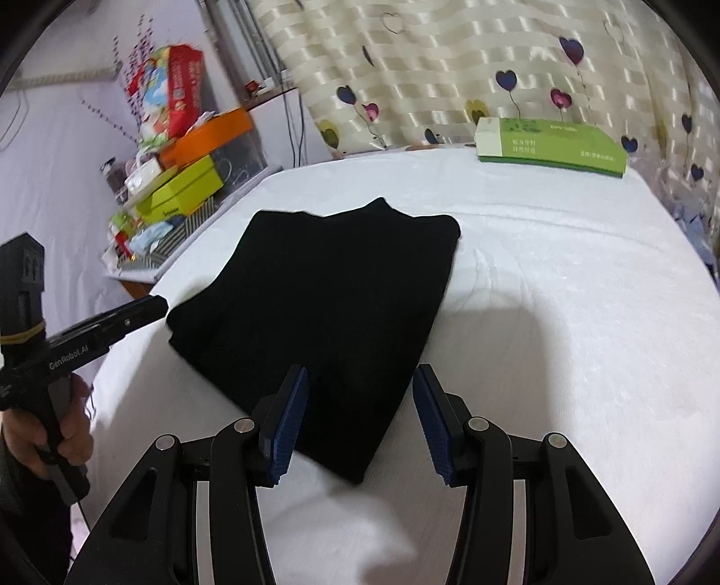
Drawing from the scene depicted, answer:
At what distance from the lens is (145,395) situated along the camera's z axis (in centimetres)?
21.1

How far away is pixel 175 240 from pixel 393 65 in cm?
56.5

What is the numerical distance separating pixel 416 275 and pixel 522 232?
11.4 centimetres

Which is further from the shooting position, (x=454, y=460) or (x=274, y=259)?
(x=274, y=259)

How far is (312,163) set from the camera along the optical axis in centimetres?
69.9

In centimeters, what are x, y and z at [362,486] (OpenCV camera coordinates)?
(0.2, 9.5, 12.0)

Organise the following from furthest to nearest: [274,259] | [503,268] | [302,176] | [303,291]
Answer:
[302,176] → [274,259] → [303,291] → [503,268]

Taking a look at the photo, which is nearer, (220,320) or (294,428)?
(294,428)

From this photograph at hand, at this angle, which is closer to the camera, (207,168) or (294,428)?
(294,428)

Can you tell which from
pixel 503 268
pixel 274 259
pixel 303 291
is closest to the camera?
pixel 503 268

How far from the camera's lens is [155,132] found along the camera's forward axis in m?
0.491

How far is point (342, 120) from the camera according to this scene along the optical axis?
469 millimetres

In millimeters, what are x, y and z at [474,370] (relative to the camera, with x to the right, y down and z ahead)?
(68, 40, 147)

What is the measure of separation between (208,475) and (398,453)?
0.097m

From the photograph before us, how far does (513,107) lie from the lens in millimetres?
371

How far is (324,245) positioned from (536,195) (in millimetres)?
239

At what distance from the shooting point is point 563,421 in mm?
107

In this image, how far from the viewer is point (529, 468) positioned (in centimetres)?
6.0

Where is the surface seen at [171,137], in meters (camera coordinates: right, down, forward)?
(-0.494, -0.436, 0.514)

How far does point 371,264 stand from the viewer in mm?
220

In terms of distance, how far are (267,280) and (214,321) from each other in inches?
2.55

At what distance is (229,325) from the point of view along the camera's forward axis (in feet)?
0.741

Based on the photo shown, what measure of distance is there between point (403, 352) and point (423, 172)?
0.962 feet
